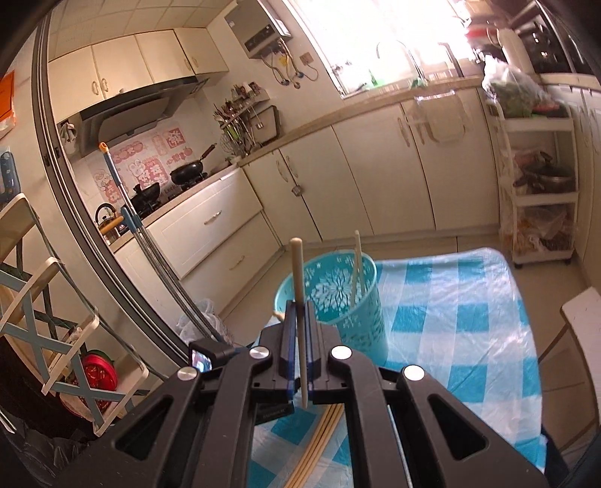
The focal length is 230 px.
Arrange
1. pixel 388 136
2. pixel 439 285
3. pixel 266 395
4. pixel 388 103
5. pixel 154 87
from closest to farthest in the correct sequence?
pixel 266 395 < pixel 439 285 < pixel 388 103 < pixel 388 136 < pixel 154 87

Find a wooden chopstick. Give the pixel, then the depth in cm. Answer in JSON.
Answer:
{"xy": [299, 300], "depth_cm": 11.7}

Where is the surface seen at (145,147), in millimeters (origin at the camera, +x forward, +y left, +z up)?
(1394, 1229, 831)

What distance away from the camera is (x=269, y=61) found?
1320 millimetres

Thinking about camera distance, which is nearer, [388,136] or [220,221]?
[388,136]

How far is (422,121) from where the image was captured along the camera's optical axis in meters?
0.70

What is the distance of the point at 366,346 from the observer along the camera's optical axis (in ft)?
0.83

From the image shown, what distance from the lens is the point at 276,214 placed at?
5.194ft

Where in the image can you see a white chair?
(582, 319)

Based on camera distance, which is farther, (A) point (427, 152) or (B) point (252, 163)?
(B) point (252, 163)

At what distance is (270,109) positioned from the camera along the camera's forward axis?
1.60 m

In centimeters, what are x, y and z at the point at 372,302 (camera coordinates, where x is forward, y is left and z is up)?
(23.5, -7.8, -5.4)

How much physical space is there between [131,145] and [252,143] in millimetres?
1019

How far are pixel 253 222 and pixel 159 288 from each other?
0.77 m

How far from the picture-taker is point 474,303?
29.0 cm

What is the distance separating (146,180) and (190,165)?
42.1cm

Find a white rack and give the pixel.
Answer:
(537,188)

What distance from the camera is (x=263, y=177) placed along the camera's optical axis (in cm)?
143.3

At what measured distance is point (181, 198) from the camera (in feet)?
3.77

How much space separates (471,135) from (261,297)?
1453 mm
